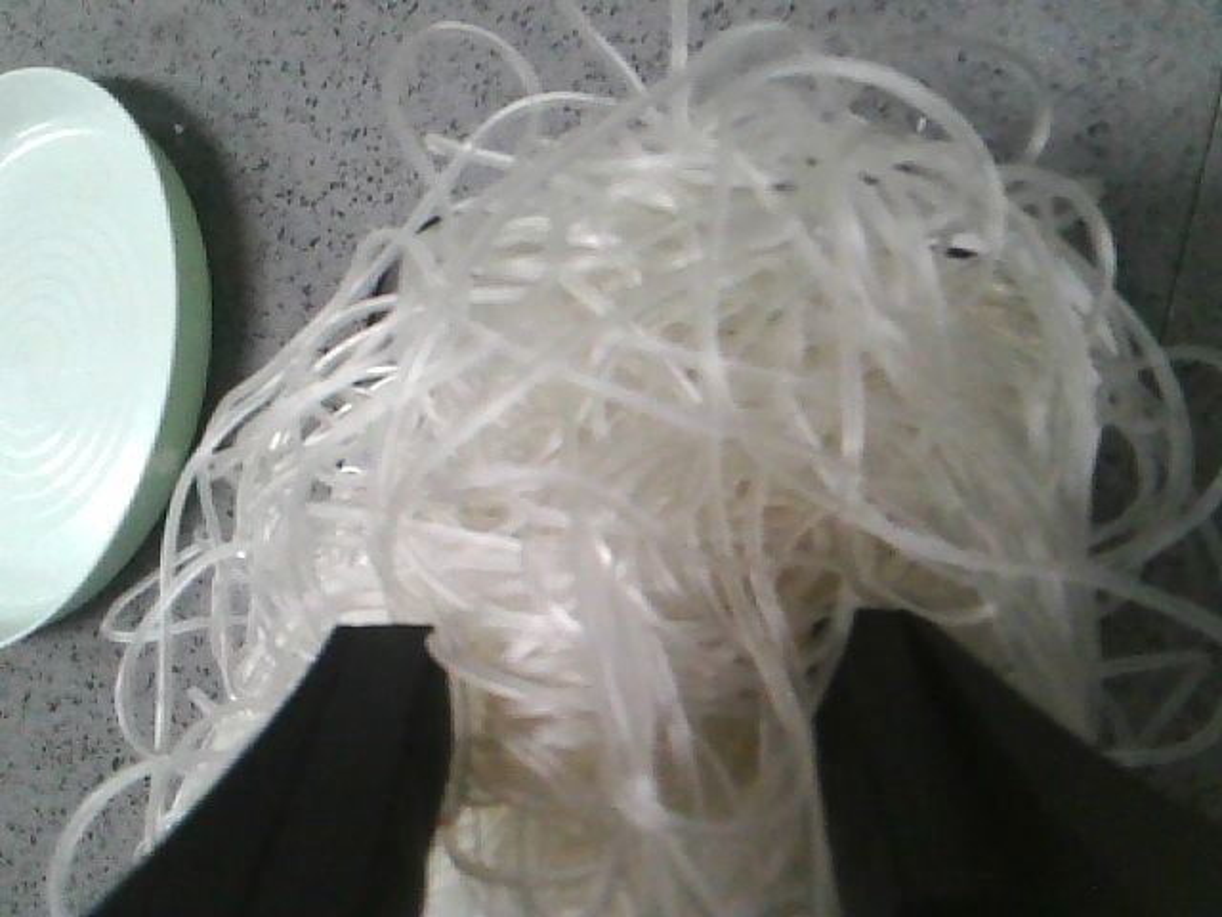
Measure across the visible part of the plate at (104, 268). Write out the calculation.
True size ≈ 14.3 cm
Opposite edges: (105, 92), (105, 585)
Size in pixels = 585 − 92 = 493 px
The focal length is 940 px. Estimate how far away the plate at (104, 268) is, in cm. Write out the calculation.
Depth = focal length × true size ÷ size in pixels = 940 × 14.3 ÷ 493 = 27.3 cm
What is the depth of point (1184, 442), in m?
0.161
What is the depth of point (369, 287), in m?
0.240
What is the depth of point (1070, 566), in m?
0.122
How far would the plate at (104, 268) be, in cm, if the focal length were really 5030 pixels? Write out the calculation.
Depth = focal length × true size ÷ size in pixels = 5030 × 14.3 ÷ 493 = 145.9 cm
